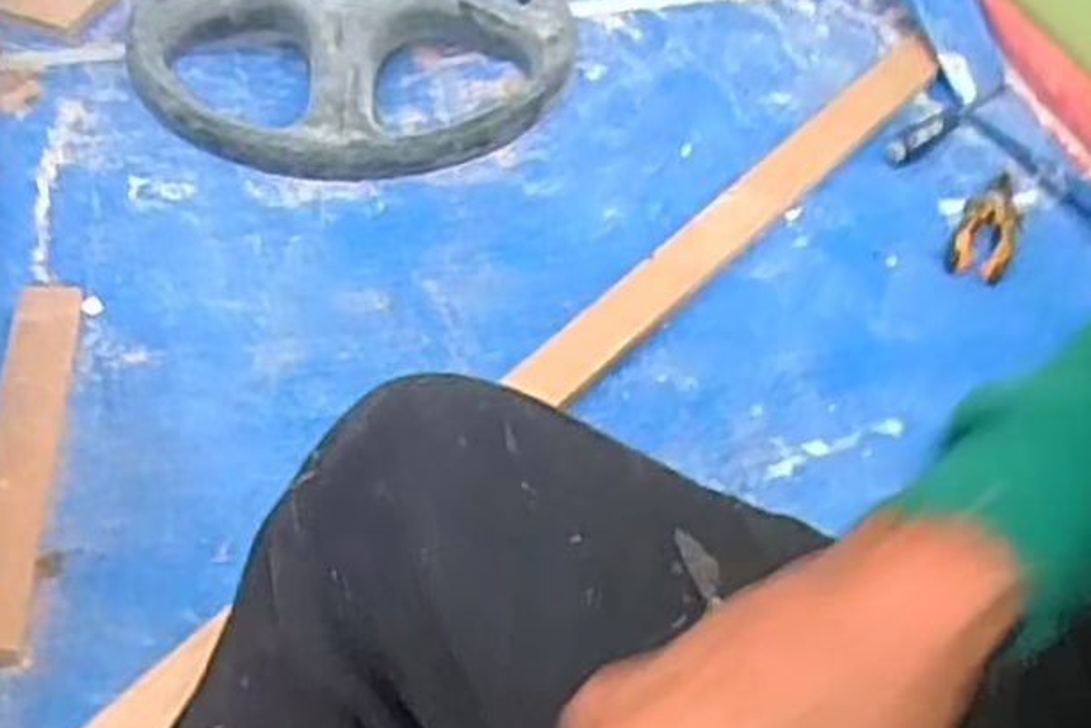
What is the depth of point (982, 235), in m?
1.116
